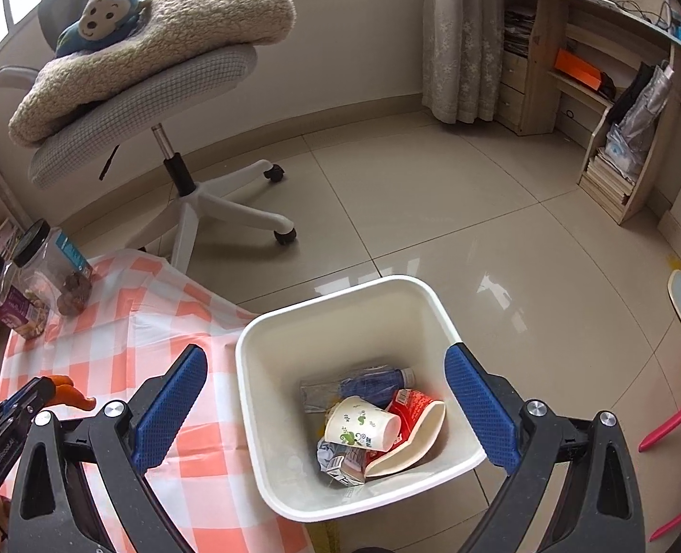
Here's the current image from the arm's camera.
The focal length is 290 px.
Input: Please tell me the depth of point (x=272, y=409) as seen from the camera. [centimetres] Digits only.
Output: 31.9
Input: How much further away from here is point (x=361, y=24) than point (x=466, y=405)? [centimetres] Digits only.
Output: 75.2
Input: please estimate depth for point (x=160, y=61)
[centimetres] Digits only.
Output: 28.3
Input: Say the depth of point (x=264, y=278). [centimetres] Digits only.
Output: 69.8
